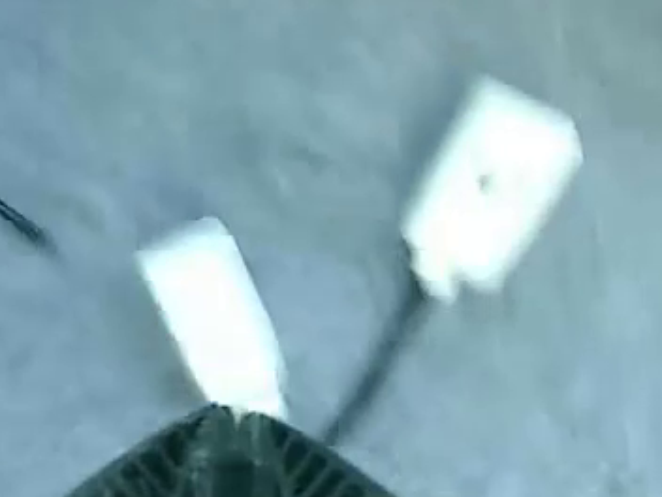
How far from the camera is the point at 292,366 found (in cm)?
25.4

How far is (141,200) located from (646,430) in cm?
16.4

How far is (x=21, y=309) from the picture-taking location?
0.252 m

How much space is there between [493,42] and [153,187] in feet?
0.353

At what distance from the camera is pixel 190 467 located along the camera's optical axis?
113 mm

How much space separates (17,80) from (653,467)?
0.220 metres

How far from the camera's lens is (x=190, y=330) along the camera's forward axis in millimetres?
224

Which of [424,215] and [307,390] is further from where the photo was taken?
[307,390]

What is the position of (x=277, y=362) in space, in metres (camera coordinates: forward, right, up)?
(0.246, -0.016, -0.033)

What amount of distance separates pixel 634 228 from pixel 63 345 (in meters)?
0.173

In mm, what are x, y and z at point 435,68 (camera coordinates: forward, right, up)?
(249, 30, 52)

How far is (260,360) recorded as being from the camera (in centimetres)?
22.7

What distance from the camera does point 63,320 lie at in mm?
252

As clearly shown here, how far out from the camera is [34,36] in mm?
249

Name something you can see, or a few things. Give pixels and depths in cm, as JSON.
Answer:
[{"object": "white adapter", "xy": [213, 309], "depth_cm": 22.3}]

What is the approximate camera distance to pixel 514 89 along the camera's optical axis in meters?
0.250
